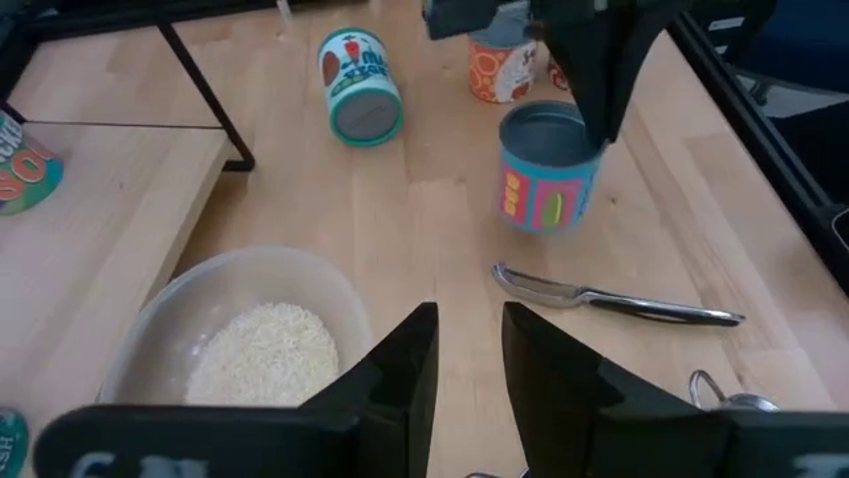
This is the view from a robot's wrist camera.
Which way must you shift to be aligned with the bowl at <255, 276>: left or right?
Left
Would lining up on the can at <361, 90> mean heading right? (yes/no)
No
Estimate the distance between the camera and the can at <361, 90>. (in mm)
Around 335 mm
